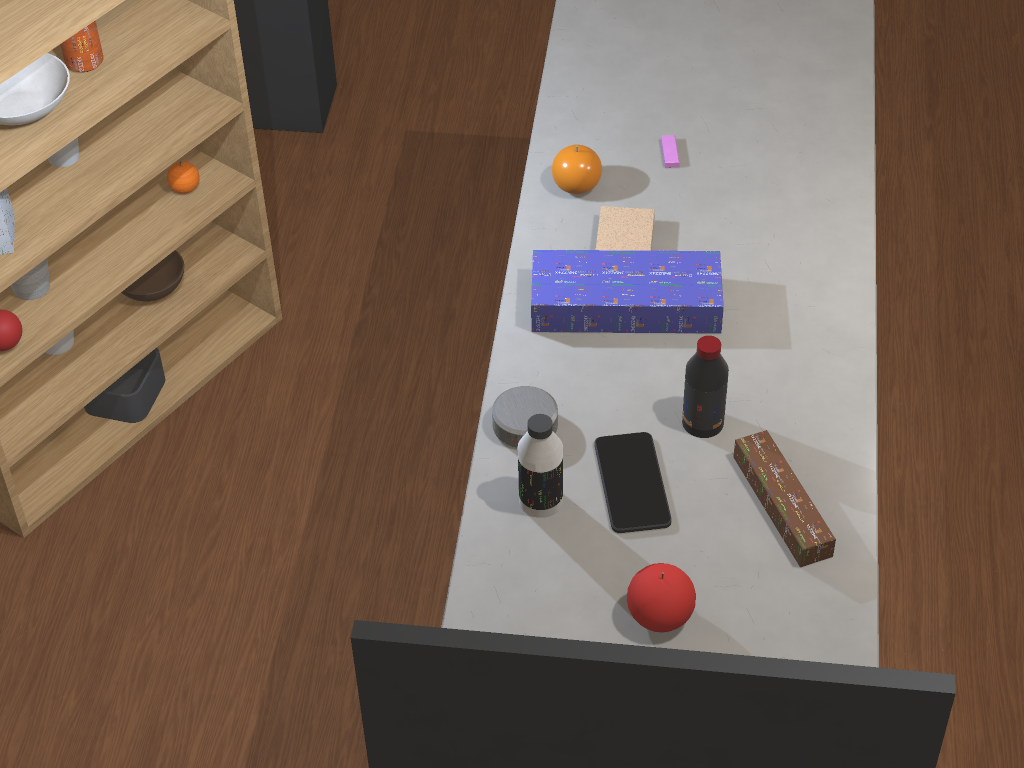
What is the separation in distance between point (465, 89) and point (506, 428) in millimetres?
2082

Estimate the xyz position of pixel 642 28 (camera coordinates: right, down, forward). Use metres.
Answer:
(0.209, -0.569, 3.049)

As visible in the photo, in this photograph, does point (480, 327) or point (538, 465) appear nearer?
point (538, 465)

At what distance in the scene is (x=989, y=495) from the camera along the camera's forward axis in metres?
3.526

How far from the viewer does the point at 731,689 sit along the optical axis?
5.549ft

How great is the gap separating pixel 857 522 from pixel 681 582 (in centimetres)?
27.8

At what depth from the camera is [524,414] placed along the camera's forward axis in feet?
8.008

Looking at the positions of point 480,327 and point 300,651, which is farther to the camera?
point 480,327

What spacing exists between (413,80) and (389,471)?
1.183m

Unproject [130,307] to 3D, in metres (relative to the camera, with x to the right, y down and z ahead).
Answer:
(-0.726, -0.146, 3.625)

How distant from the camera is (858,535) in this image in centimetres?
234.1

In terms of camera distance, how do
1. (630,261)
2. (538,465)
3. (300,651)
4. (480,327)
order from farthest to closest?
(480,327), (300,651), (630,261), (538,465)

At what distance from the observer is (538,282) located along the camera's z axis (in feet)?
8.467

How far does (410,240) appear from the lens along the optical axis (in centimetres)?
403.1

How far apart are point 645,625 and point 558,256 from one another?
0.612 m

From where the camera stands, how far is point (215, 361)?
377.8 cm

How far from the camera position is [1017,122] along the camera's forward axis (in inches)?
167.50

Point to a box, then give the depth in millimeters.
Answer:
(784,499), 2336 millimeters
